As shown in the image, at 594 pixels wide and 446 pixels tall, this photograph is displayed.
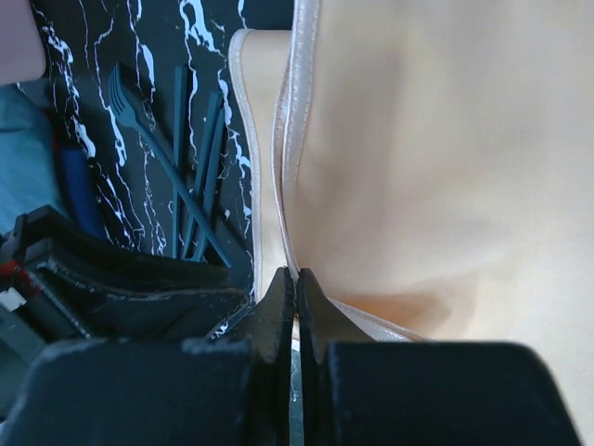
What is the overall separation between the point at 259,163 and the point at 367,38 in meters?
0.10

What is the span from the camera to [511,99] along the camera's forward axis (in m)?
0.16

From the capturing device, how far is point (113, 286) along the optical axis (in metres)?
0.17

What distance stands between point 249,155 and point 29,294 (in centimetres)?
14.7

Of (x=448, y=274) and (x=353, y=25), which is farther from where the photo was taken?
(x=448, y=274)

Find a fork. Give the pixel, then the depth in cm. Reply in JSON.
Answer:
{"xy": [165, 159], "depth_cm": 28.0}

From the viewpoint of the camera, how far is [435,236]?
19.8 cm

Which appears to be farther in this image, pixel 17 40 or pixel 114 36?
pixel 17 40

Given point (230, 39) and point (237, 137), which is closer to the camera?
point (230, 39)

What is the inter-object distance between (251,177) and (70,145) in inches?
8.67

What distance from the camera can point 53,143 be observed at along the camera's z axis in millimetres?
335

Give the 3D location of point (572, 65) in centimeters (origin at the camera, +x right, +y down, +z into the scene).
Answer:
(10.9, -6.5, 14.5)

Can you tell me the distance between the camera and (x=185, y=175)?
288 millimetres

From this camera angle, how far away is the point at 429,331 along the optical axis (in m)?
0.21

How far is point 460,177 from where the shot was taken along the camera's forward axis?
0.18 metres

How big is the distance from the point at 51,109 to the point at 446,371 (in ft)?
1.39

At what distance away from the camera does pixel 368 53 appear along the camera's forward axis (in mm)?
170

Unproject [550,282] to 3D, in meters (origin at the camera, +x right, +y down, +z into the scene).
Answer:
(0.126, 0.028, 0.181)
